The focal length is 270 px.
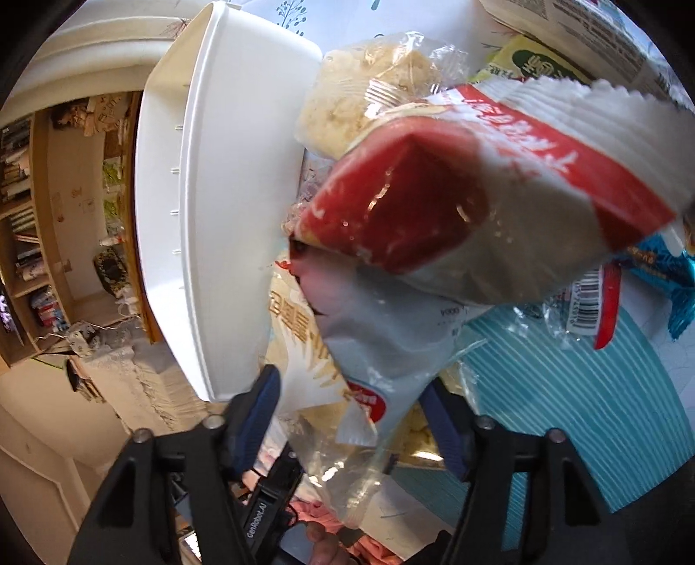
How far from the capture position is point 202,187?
113 mm

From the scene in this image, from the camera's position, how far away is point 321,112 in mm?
99

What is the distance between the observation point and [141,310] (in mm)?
930

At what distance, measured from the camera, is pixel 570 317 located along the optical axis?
89 millimetres

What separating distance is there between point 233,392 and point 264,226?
0.145m

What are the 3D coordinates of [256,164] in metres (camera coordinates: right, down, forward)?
(-0.054, -0.078, 0.134)

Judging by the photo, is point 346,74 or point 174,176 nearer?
point 346,74

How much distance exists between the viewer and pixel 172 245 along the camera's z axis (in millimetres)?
318

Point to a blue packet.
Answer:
[669,270]

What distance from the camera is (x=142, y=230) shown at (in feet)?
0.883

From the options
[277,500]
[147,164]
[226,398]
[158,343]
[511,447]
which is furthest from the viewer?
[158,343]

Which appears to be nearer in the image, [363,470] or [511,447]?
[511,447]

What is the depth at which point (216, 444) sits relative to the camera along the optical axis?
6.7 centimetres

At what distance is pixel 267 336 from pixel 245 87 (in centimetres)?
18.8

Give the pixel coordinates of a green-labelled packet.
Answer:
(530,61)

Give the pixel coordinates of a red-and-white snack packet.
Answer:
[478,209]

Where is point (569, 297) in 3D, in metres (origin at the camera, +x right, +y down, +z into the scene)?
(0.097, -0.001, 0.087)

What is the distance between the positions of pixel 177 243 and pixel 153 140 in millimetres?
157

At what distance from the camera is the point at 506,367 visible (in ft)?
0.394

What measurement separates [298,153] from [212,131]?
0.213 ft
